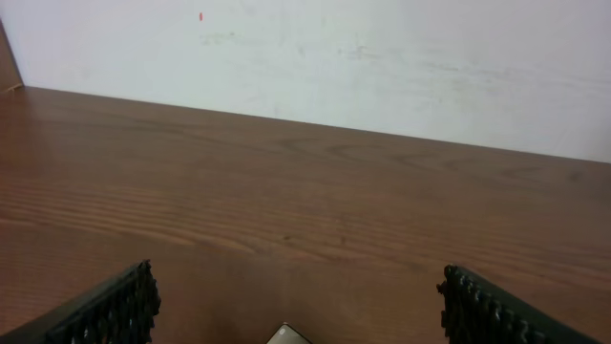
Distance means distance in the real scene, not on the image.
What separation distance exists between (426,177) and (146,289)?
1.545ft

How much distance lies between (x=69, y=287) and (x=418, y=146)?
0.553 metres

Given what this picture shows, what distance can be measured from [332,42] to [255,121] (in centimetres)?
20.0

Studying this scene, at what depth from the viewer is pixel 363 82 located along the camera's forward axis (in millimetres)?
578

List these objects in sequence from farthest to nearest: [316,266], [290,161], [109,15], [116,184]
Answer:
[109,15] > [290,161] > [116,184] > [316,266]

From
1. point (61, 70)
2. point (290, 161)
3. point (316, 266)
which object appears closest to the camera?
point (316, 266)

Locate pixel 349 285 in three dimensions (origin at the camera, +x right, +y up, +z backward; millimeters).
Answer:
(40, -109, -299)

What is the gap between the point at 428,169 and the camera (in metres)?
0.521

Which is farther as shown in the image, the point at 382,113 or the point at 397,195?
the point at 382,113

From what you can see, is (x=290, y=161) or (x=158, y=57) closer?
(x=290, y=161)

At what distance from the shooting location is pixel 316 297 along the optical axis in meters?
0.281

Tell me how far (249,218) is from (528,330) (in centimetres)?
31.8

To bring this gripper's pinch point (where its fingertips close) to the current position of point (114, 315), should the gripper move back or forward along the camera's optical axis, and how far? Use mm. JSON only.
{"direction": "back", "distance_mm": 19}

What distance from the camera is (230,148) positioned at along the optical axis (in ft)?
1.613

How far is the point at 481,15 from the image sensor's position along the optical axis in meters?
0.518

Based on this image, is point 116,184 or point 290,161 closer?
point 116,184

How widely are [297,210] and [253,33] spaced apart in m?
0.338

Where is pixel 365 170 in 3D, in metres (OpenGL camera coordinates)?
(0.089, 0.003, -0.489)

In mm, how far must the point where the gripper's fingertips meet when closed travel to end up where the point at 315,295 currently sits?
204

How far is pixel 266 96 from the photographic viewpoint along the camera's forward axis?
595 mm

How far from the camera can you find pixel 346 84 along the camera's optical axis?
58.1 centimetres

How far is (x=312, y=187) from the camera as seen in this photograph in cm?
43.0

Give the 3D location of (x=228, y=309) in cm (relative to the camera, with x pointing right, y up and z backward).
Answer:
(-6.7, -11.5, -26.1)

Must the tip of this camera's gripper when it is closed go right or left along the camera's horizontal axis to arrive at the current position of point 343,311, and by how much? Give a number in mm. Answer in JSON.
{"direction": "right", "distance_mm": 32}

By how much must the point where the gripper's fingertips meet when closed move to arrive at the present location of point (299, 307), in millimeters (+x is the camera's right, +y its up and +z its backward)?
(-7, -84, -176)

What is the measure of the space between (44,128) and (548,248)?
72.8 cm

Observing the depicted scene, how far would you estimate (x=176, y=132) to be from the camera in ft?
1.688
